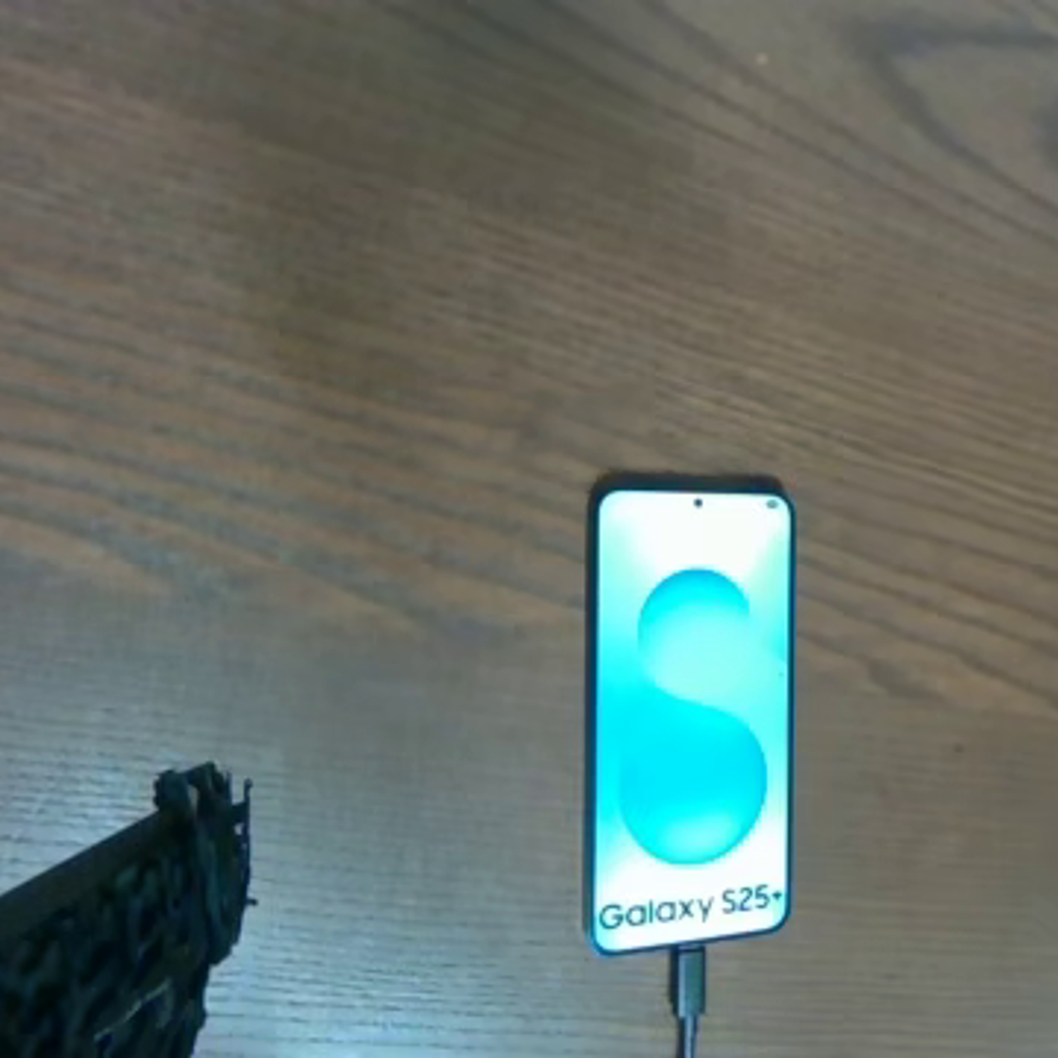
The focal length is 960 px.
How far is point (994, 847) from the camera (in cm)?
38.7
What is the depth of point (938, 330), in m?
0.382
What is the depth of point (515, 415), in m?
0.319
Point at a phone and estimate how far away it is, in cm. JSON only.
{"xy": [692, 533], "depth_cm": 33.2}
